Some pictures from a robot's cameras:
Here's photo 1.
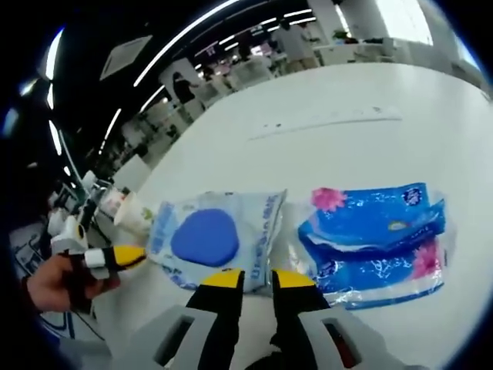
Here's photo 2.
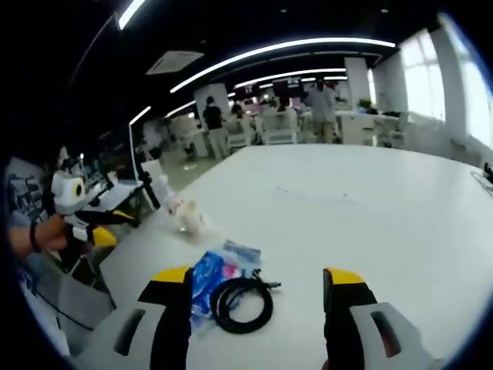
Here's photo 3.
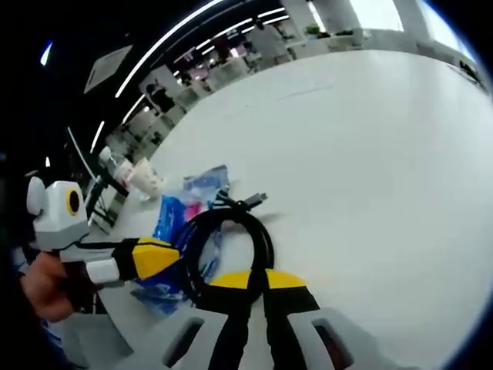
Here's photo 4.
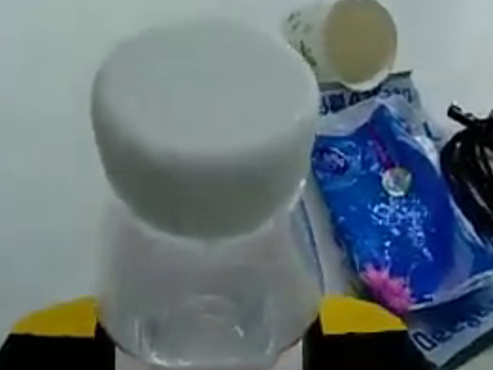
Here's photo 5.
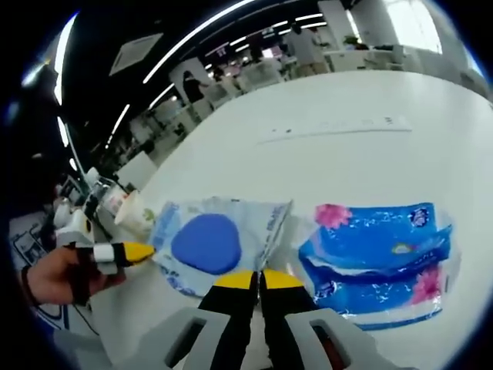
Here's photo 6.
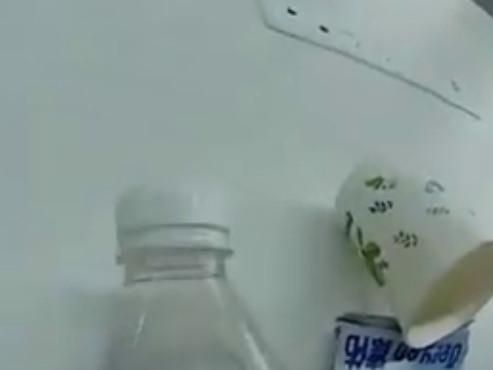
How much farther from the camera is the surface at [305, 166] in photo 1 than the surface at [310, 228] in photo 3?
6.0 cm
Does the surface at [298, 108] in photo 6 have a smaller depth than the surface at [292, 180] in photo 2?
yes
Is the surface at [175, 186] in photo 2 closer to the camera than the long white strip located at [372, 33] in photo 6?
no
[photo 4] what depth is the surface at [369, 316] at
approximately 9.8 cm
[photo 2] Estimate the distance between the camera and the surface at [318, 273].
approximately 27.0 cm
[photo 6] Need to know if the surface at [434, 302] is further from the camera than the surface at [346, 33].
no
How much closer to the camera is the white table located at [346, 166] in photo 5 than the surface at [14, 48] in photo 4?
15.7 cm
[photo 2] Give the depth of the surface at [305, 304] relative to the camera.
approximately 22.4 cm
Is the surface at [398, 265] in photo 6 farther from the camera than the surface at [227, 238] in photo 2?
no
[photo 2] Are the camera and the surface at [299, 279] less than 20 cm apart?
no
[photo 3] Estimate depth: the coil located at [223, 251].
approximately 16.6 cm
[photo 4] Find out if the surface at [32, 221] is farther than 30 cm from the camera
no
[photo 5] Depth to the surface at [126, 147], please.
approximately 361.5 cm
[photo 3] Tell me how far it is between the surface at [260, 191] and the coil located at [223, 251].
approximately 8.1 cm
